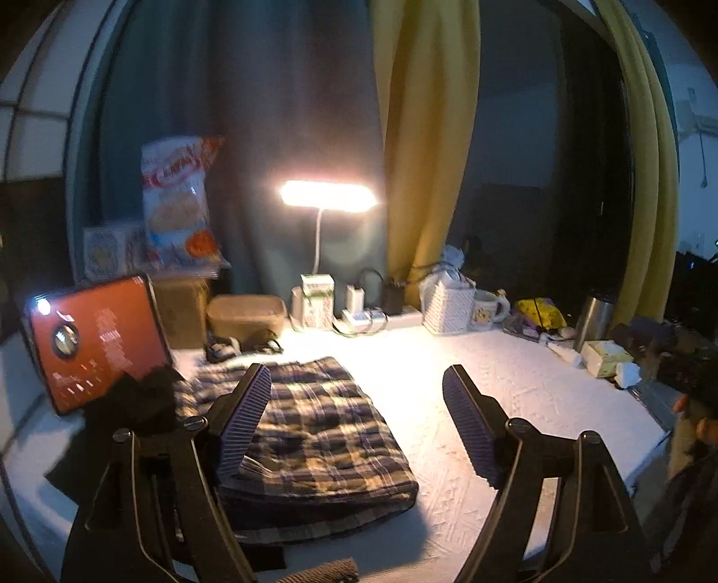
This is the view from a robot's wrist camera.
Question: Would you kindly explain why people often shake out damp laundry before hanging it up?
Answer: Shaking it out helps reduce wrinkles and lets it dry more evenly.

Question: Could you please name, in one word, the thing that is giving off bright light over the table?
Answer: Lamp

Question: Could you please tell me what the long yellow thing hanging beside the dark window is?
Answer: A curtain

Question: Please report the distance between the lens and the point @ (310, 431).
Answer: Somewhere near 0.272m.

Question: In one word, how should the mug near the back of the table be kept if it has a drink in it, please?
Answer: Upright

